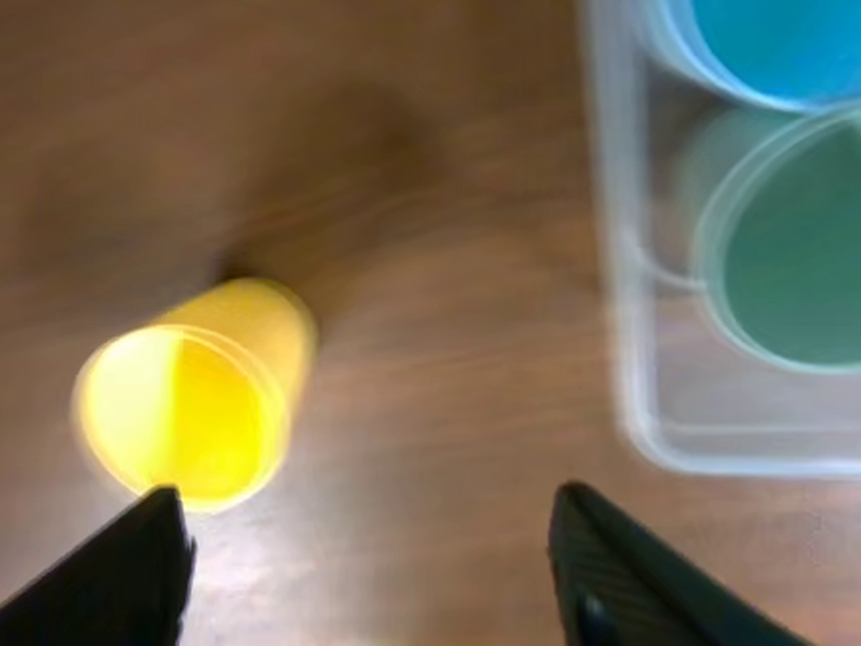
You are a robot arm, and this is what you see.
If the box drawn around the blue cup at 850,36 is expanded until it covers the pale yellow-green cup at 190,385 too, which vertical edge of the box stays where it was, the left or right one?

right

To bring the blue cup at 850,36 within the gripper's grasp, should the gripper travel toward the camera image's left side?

no

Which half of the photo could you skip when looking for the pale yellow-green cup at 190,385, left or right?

right

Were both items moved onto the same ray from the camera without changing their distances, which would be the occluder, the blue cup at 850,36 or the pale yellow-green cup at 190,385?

the blue cup

